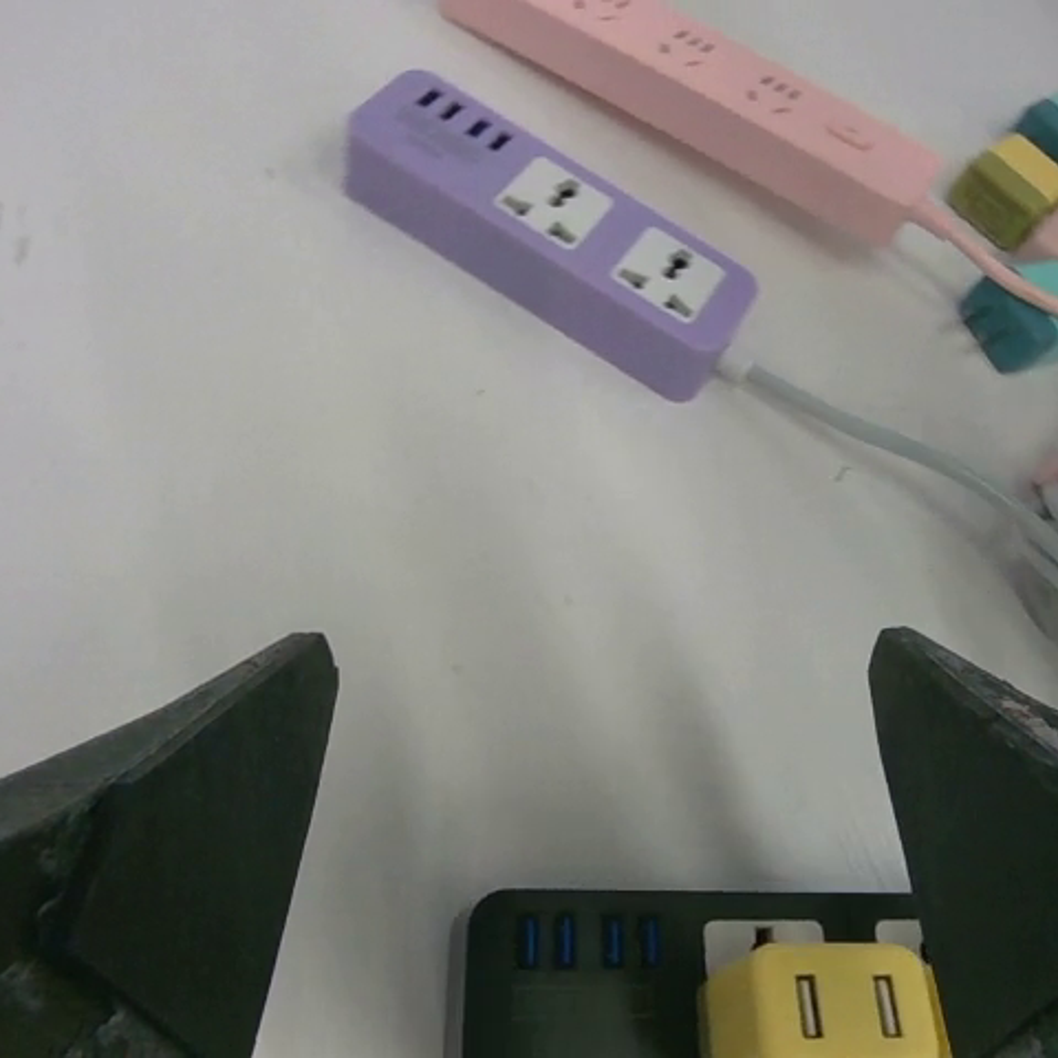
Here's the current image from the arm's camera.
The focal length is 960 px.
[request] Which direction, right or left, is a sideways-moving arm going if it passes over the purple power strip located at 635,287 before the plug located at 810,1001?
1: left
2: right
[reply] 2: right
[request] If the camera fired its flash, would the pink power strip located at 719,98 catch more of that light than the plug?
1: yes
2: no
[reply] 2: no
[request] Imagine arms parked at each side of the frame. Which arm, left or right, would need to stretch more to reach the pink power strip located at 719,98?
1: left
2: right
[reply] 1: left
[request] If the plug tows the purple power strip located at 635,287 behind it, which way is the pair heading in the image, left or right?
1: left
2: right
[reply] 2: right
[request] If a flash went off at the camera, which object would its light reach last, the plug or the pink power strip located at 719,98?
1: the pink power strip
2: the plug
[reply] 1: the pink power strip
